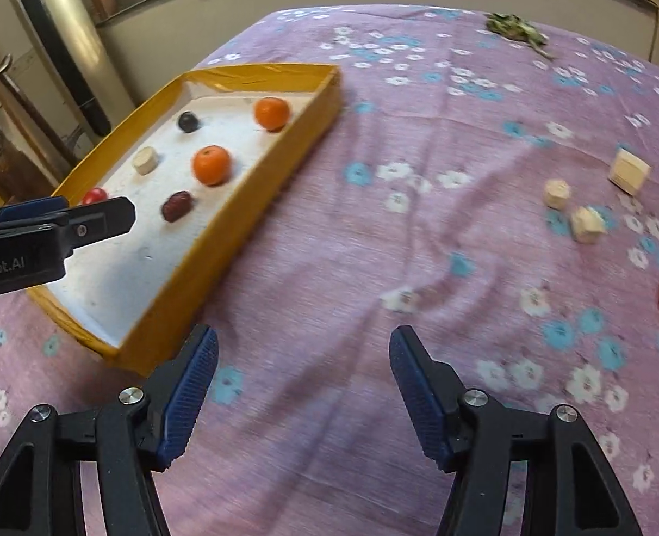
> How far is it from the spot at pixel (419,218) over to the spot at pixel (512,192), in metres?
0.079 m
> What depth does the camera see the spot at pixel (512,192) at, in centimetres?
21.8 cm
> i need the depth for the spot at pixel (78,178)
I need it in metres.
0.277 m
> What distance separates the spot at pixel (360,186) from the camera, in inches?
9.5 in
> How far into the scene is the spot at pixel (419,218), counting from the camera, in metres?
0.218 m
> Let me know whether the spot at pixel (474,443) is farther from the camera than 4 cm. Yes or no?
yes
